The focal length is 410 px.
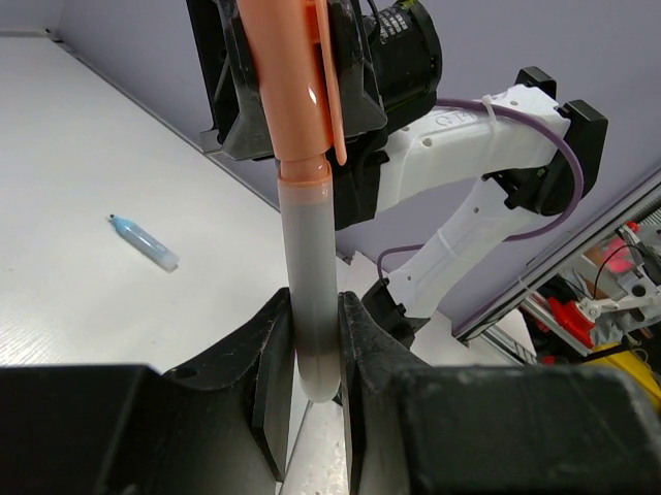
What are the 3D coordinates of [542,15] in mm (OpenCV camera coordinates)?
(324, -369, 620)

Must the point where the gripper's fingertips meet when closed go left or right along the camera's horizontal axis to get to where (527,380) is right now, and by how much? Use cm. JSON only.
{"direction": "right", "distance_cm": 2.2}

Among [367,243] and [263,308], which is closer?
[263,308]

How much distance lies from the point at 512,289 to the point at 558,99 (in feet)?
1.221

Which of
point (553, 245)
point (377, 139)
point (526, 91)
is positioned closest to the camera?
point (377, 139)

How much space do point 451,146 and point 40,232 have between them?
0.444 m

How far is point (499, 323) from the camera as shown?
1.119 metres

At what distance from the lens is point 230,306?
21.58 inches

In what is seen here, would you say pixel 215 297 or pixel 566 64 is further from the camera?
pixel 566 64

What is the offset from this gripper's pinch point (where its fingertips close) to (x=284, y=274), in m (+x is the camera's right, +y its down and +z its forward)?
(-0.075, 0.019, 0.523)

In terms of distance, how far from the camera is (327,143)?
103 mm

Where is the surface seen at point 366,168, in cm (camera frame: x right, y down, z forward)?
(2.3, -6.0, 28.7)

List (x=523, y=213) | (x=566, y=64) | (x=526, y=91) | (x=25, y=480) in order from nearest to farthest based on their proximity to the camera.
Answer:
(x=25, y=480)
(x=526, y=91)
(x=523, y=213)
(x=566, y=64)

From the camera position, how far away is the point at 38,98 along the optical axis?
59.7 cm

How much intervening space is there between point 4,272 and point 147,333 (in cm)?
14.6

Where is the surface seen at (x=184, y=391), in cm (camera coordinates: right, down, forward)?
(-1.3, 1.2, 3.5)

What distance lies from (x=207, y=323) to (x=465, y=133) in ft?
1.213

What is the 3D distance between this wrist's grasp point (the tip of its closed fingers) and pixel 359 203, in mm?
165

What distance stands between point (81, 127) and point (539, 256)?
847mm

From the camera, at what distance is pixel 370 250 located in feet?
2.853

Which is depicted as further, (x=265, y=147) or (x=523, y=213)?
(x=523, y=213)

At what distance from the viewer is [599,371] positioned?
0.035 meters

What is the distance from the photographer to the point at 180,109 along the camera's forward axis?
80.8 cm

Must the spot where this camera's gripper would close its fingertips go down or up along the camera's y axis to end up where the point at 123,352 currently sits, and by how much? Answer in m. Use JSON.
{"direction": "down", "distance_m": 0.086}

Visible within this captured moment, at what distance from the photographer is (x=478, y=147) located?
33.0 centimetres

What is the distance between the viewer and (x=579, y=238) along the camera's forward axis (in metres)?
0.756

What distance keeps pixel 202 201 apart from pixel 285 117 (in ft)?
2.018
